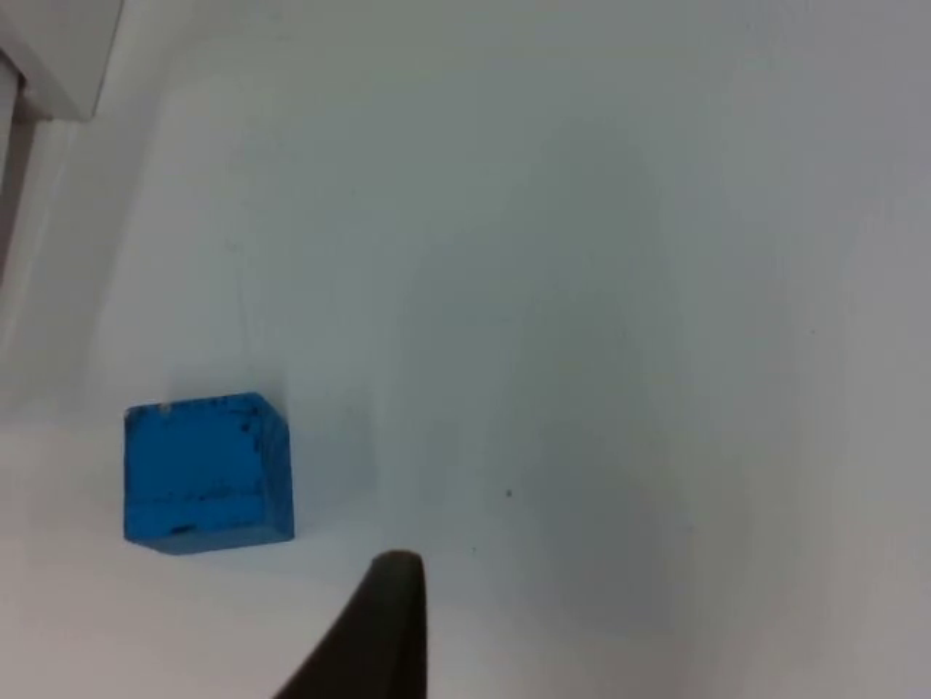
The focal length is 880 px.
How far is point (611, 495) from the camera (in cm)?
36.5
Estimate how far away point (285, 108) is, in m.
0.429
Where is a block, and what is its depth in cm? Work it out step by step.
Pixel: (208, 472)
Edge pixels: (124, 481), (291, 468)
Apparent size = √((291 - 124)² + (481 - 468)²) = 168 px
True size ≈ 6.5 cm
Depth = focal length · true size / apparent size = 880 · 6.5 / 168 = 34.0 cm
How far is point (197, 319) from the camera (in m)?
0.393
